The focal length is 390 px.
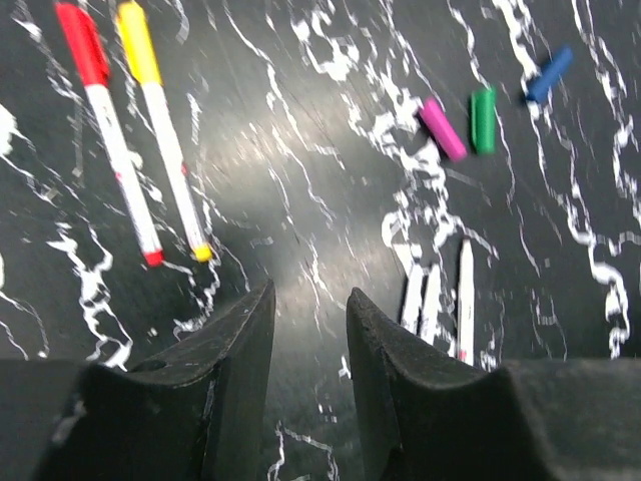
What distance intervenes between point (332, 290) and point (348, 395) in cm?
7.4

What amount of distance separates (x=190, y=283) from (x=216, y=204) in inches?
1.94

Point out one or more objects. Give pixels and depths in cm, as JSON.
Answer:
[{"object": "yellow cap", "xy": [138, 42], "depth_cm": 20.8}, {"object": "red cap", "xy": [83, 42], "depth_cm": 20.2}]

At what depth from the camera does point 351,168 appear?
0.250m

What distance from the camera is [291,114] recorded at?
23.9 cm

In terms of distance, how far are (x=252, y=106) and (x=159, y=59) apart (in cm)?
5.7

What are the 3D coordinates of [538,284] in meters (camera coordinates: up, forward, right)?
(-0.030, 0.289, 0.167)

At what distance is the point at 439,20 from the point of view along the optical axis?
0.253 metres

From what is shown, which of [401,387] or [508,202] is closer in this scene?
[401,387]

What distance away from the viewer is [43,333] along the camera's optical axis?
8.67 inches

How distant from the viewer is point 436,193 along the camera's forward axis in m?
0.264

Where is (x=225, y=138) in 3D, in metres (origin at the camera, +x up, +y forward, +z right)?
(0.062, 0.232, -0.052)

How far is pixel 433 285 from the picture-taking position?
266 millimetres

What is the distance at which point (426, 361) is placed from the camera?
7.6 cm

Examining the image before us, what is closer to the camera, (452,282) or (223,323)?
(223,323)

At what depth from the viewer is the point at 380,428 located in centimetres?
6.9

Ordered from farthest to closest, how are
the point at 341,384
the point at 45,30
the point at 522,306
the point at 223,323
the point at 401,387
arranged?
the point at 522,306 → the point at 341,384 → the point at 45,30 → the point at 223,323 → the point at 401,387

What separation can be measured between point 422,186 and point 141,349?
20.3cm
